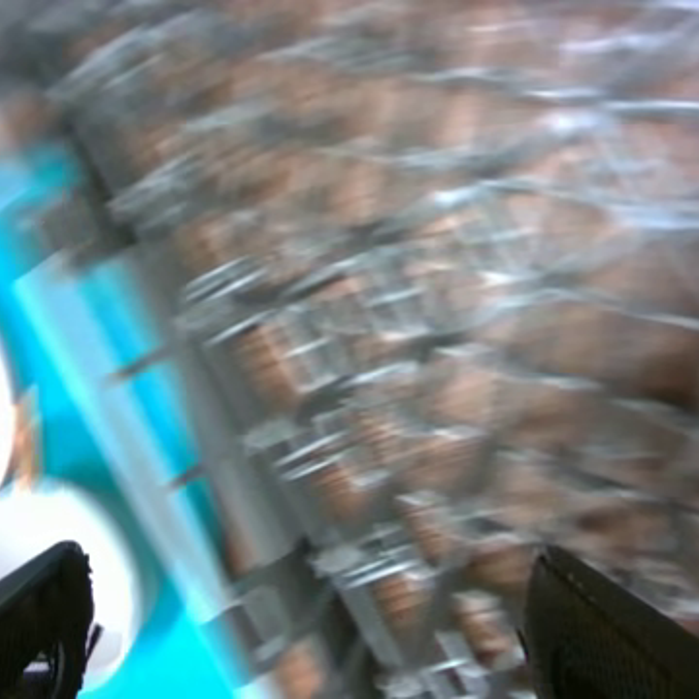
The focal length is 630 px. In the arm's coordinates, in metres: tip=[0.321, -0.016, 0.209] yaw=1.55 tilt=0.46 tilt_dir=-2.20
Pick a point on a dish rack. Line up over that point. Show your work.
Dish rack: at (511, 233)
Where the gripper would land: (483, 351)
Gap right in the picture: about 0.010 m
Gap up in the picture: about 0.053 m
Picture right, in the arm's axes = (cos(yaw), sin(yaw)) = (cos(1.55), sin(1.55)) = (0.021, 1.000)
Picture up, in the arm's axes = (-sin(yaw), cos(yaw)) = (-1.000, 0.021)
Move = gap right * picture right + gap up * picture up = 0.010 * (0.021, 1.000) + 0.053 * (-1.000, 0.021) = (-0.053, 0.011) m
New position = tip + move = (0.321, -0.016) + (-0.053, 0.011) = (0.268, -0.005) m
Distance to move = sqrt((-0.053)^2 + 0.011^2) = 0.054 m
Already lined up (within 0.02 m)? 0.054 >= 0.02, so no
